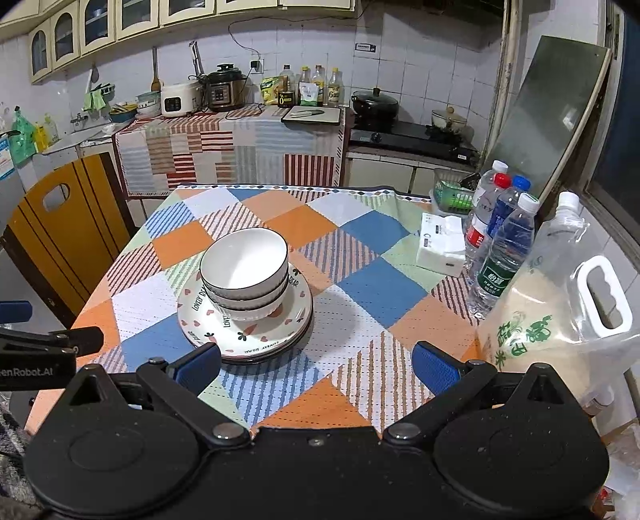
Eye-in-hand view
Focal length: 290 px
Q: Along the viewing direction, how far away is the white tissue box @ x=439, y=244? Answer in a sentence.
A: The range from the camera to the white tissue box @ x=439, y=244 is 53.3 cm.
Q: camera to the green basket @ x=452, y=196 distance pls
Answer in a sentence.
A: From the lens, the green basket @ x=452, y=196 is about 61.3 cm away.
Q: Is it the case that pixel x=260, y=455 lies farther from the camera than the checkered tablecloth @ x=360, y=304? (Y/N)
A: N
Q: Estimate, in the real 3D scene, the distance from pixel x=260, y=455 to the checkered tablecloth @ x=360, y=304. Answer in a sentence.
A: The direct distance between pixel x=260, y=455 and the checkered tablecloth @ x=360, y=304 works out to 44.9 cm.
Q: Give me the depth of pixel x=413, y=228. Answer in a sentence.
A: In this image, the depth of pixel x=413, y=228 is roughly 65.9 cm.
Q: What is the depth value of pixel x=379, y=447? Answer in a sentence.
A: The z-distance from the camera to pixel x=379, y=447 is 5.4 cm.
